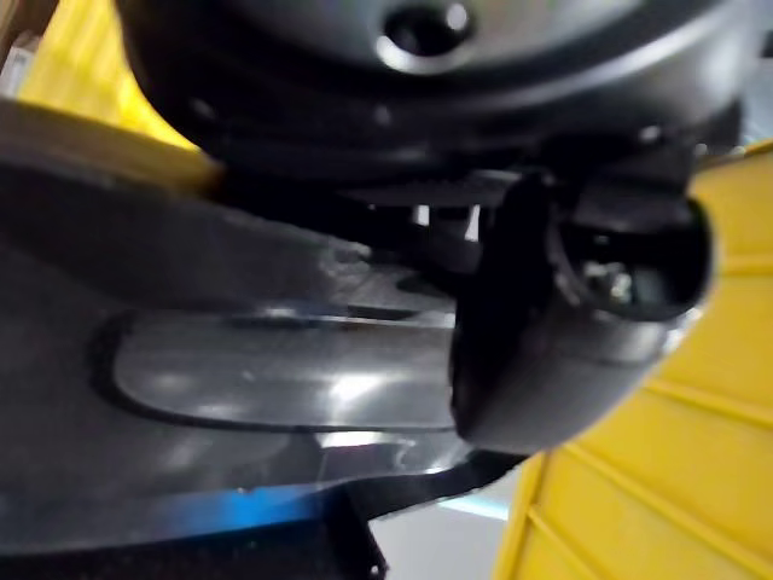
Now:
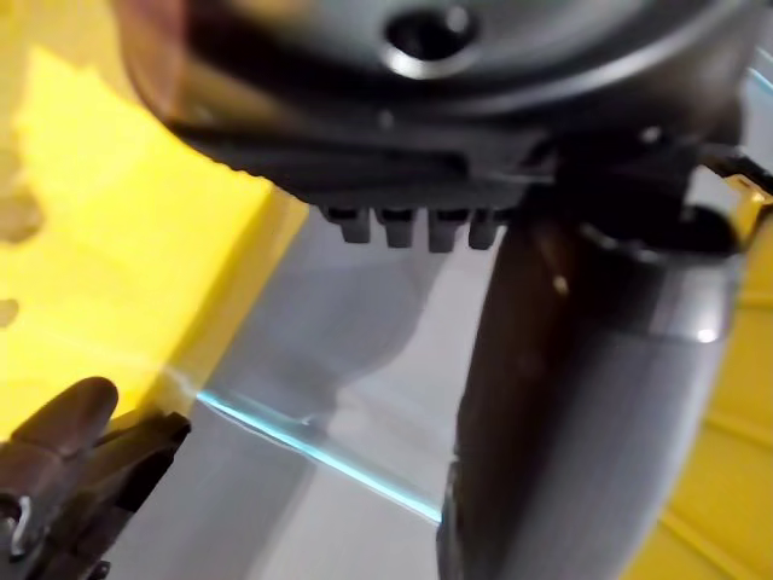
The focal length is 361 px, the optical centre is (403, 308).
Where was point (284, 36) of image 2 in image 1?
on the gripper
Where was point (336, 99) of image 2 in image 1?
on the gripper
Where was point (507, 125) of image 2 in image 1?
on the gripper
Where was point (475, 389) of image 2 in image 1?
on the gripper
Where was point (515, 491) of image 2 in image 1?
on the gripper
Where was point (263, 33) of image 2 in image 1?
on the gripper
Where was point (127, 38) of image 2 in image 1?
on the gripper
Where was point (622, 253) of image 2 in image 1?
on the gripper
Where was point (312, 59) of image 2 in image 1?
on the gripper
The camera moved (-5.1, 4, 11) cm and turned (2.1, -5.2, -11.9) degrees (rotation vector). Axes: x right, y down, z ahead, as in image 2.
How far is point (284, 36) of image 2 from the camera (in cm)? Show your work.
Same point in image 1: it moves with the camera, so can't triangulate
Depth ≈ 4.2 cm
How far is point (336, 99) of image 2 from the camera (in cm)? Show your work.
Same point in image 1: it moves with the camera, so can't triangulate
Depth ≈ 4.6 cm
